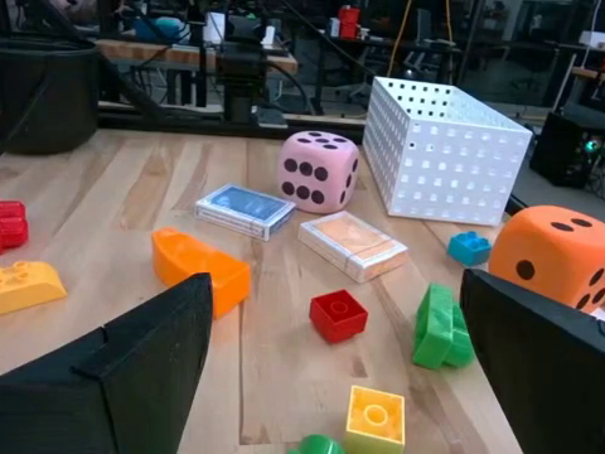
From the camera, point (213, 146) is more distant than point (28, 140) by 13.5 cm.
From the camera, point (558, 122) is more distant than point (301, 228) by 266.8 cm.
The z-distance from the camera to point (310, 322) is 32.8 cm.
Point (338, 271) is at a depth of 39.2 cm.
